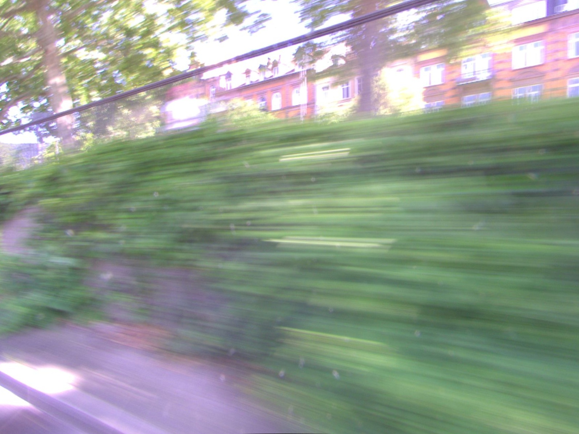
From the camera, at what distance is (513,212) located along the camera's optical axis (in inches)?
84.6

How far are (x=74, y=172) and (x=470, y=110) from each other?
4.43 m

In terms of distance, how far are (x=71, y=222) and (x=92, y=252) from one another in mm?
440

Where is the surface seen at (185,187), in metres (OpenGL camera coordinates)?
(-0.91, 0.25, -3.12)

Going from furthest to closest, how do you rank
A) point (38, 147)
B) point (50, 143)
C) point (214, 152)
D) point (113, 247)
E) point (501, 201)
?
1. point (38, 147)
2. point (50, 143)
3. point (113, 247)
4. point (214, 152)
5. point (501, 201)

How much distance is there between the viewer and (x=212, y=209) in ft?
9.64

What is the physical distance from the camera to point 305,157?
2.65 meters

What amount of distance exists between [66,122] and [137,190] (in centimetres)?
288

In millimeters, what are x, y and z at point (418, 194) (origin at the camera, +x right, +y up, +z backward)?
(698, 114, -1938)

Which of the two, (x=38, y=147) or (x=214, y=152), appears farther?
(x=38, y=147)

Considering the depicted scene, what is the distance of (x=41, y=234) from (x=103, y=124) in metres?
1.78

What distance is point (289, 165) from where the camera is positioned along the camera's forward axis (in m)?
2.49

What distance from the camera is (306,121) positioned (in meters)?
3.08

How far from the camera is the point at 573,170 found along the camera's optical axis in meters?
1.76

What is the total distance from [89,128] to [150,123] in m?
1.82

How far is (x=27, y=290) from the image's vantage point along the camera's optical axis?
16.2 feet

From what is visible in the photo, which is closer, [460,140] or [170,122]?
[460,140]

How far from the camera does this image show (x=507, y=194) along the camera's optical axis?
1960mm

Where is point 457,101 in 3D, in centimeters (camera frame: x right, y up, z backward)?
(96, 64, -205)

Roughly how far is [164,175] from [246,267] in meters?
1.31

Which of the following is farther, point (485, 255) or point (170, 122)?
point (170, 122)

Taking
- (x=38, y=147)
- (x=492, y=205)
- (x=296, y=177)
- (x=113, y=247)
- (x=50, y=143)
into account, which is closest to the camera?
(x=492, y=205)

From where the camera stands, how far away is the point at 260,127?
3243 mm
